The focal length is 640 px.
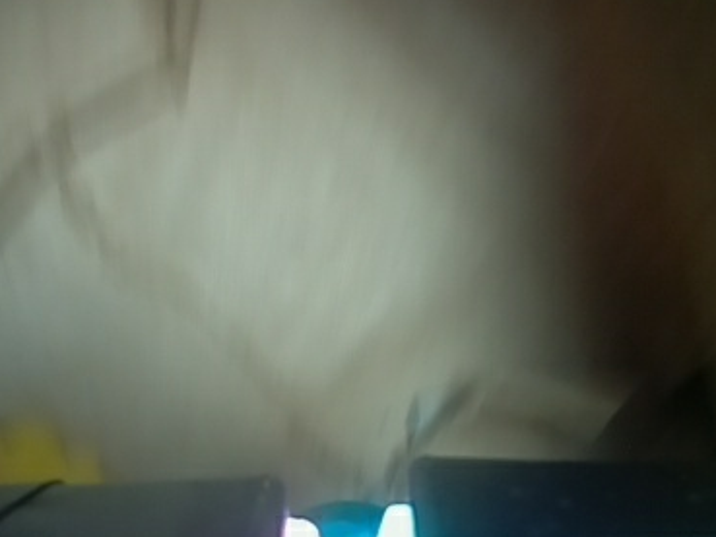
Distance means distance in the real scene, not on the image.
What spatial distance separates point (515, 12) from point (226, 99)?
2.68 inches

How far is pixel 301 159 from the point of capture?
15.1 cm

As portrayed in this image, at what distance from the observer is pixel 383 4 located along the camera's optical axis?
0.490 feet

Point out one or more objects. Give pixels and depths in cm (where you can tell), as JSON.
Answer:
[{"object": "yellow duck", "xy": [24, 454], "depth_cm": 11.9}, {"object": "green ball", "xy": [350, 528]}]

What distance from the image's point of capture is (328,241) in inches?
5.99

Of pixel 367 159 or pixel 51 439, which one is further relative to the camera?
pixel 367 159

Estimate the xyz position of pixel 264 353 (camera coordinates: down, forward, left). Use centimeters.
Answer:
(2.0, 14.8, 2.2)

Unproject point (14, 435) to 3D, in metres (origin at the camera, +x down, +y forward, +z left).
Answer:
(0.033, 0.123, 0.069)

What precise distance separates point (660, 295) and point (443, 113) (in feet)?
0.229

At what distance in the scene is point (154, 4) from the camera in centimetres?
14.2

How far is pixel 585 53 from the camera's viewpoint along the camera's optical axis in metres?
0.144

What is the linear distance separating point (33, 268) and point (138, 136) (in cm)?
3.7

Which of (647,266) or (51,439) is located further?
(647,266)

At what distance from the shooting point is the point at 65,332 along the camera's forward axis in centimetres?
13.6

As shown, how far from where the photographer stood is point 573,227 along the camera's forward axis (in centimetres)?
16.0

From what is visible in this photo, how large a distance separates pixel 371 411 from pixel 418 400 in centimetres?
1.2

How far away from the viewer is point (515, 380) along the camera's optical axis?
15.9 cm
